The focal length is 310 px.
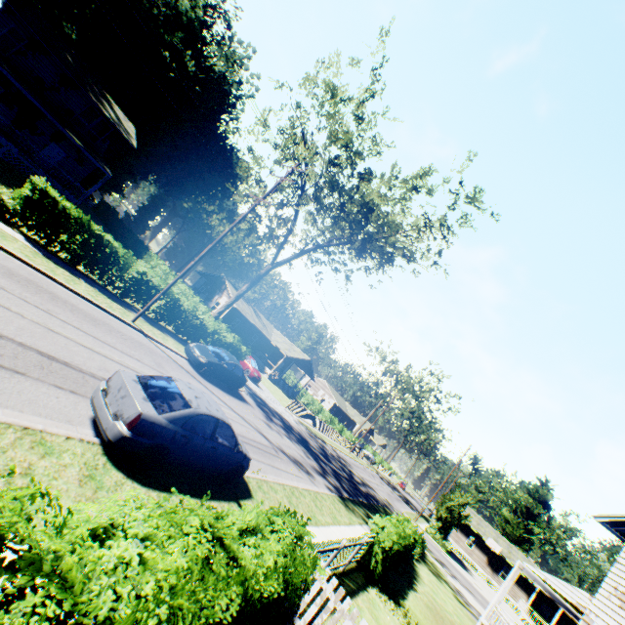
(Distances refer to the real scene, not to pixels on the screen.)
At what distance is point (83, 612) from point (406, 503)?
6318 cm

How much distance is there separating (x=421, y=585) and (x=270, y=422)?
12.0m

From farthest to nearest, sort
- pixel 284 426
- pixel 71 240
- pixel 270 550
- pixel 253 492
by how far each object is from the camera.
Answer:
1. pixel 284 426
2. pixel 71 240
3. pixel 253 492
4. pixel 270 550

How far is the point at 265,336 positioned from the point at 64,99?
34562 millimetres

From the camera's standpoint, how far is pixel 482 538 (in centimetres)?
4625

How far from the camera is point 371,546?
38.0ft

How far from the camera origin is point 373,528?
11984 mm

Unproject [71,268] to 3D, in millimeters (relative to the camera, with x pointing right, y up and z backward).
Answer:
(-11392, 2103, -14789)

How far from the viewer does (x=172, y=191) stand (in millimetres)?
58438

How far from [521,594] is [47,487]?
6175cm

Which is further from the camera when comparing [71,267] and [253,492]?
[71,267]

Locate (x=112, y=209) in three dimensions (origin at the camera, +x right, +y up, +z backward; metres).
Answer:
(-33.73, 17.40, -52.78)

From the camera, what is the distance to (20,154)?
72.7ft

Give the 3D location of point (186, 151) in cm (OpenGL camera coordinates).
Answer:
(-2108, 2678, -5209)

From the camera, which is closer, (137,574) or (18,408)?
(137,574)

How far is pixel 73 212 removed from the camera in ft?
47.6

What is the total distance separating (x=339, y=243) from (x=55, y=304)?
66.4ft

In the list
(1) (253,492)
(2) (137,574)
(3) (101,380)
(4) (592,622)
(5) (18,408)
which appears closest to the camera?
(2) (137,574)

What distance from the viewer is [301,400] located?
6031 cm

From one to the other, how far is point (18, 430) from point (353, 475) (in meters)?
31.2

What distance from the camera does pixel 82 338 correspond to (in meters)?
9.67

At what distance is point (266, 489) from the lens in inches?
420
